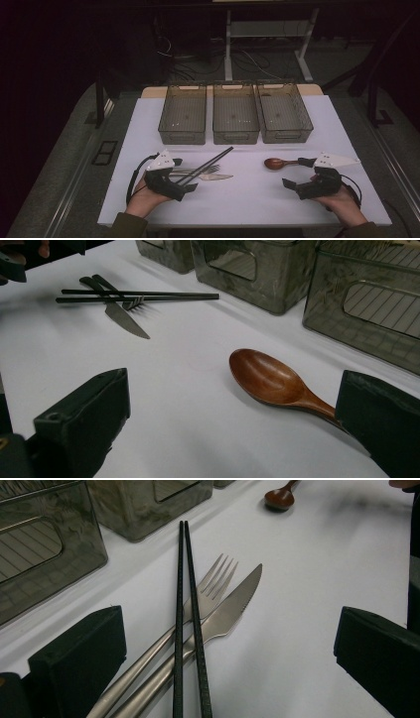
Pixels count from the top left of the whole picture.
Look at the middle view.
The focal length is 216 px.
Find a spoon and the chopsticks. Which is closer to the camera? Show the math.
Spoon: at (269, 376), depth ~ 17.0 cm
Chopsticks: at (153, 292), depth ~ 30.6 cm
Comparison: 17.0 < 30.6
Closer to the camera: spoon
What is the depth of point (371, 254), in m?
0.306
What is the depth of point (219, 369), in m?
0.199
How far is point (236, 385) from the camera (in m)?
0.184
